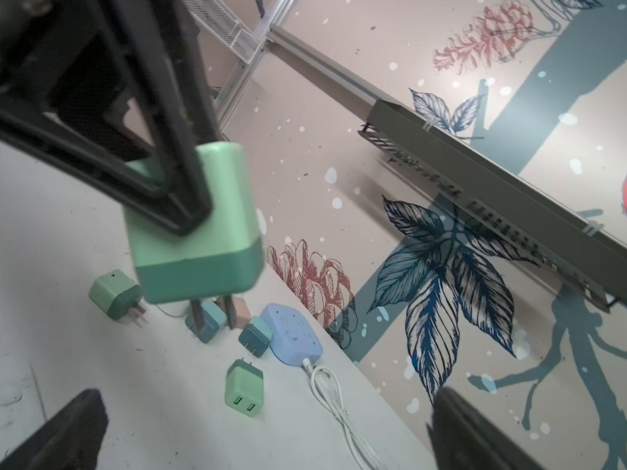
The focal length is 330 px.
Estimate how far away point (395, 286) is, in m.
0.66
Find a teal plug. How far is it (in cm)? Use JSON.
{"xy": [244, 376], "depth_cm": 39.2}
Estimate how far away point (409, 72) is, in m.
0.69
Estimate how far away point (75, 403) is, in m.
0.08
